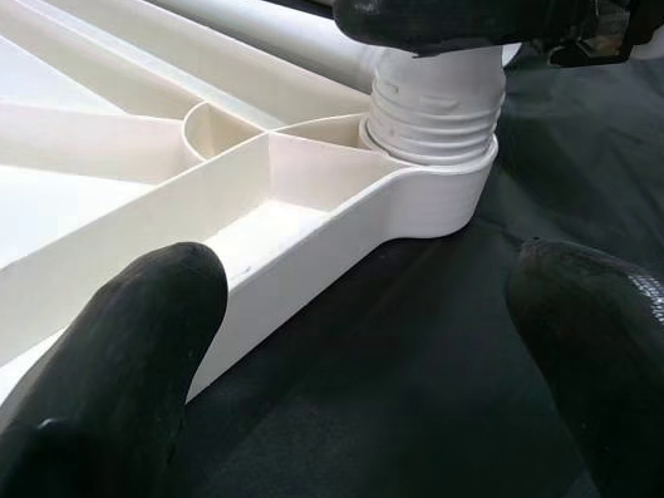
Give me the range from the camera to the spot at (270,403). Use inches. around 6.3 inches
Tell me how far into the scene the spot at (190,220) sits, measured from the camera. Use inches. around 7.2 inches
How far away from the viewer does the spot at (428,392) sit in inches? around 6.6 inches
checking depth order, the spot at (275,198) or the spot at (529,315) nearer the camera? the spot at (529,315)
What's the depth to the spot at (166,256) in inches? around 3.5 inches
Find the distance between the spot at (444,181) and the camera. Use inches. around 7.6 inches
